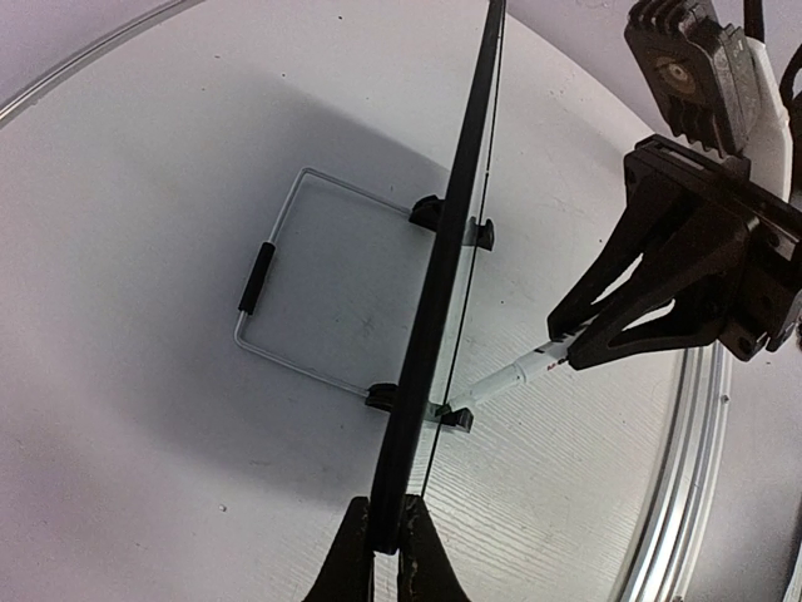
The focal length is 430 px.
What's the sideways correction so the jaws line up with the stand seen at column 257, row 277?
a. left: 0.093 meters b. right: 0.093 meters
a
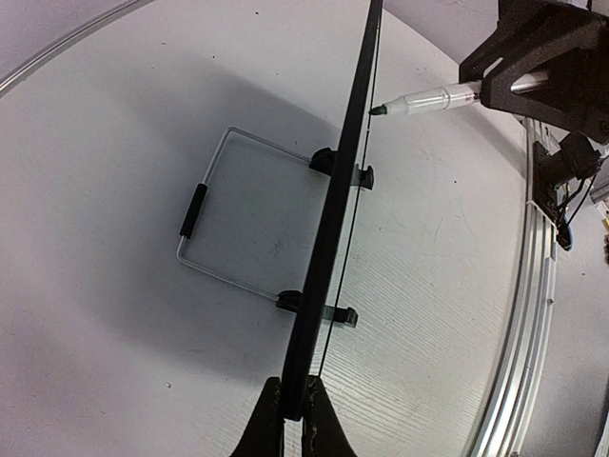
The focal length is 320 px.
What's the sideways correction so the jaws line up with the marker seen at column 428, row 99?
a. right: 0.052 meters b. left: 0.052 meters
a
